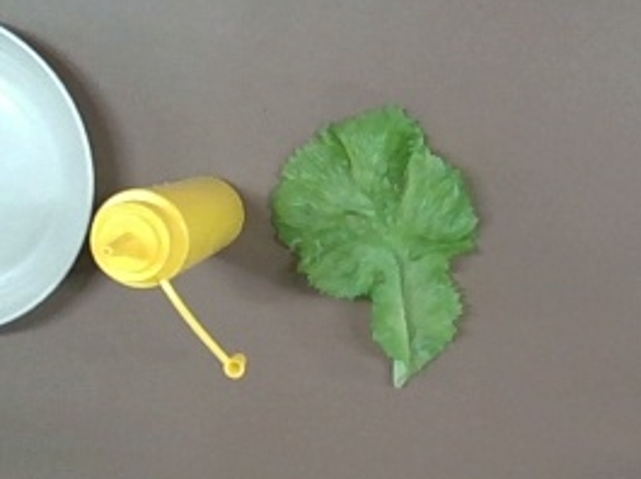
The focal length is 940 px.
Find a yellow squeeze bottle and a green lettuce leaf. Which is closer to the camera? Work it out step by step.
Yellow squeeze bottle: pixel (151, 233), depth ~ 43.4 cm
Green lettuce leaf: pixel (371, 211), depth ~ 56.9 cm
Depths: 43.4 < 56.9
Closer: yellow squeeze bottle
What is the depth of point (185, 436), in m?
0.613
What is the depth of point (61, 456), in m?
0.617
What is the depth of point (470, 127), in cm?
57.4
